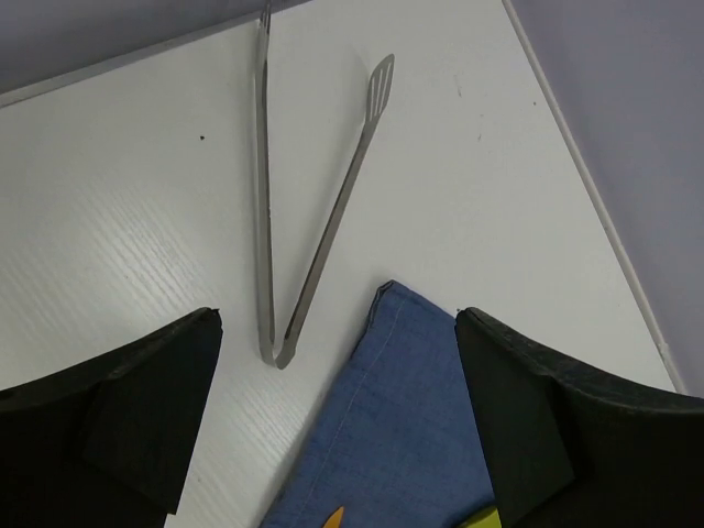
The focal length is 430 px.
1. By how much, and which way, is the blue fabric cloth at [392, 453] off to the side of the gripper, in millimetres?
right by 36 mm
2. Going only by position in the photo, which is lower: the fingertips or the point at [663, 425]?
the point at [663, 425]
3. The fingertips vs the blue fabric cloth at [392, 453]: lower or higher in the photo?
higher
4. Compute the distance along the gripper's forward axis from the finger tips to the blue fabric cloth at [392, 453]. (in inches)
0.9 in
